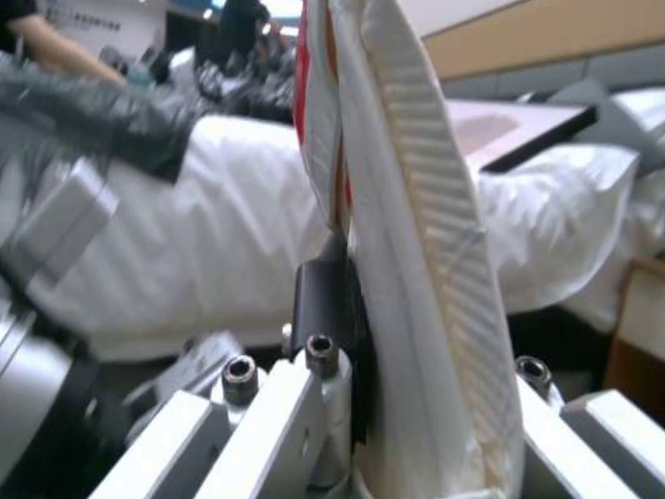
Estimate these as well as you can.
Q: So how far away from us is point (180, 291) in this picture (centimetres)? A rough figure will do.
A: Looks like 62 cm.
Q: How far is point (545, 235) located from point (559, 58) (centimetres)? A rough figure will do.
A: Approximately 100 cm.
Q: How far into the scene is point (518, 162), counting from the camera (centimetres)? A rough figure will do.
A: 91 cm or so.
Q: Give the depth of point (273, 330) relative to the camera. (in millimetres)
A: It's roughly 714 mm from the lens.
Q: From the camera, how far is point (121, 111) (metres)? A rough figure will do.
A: About 0.57 m.
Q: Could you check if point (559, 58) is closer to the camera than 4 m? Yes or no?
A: Yes
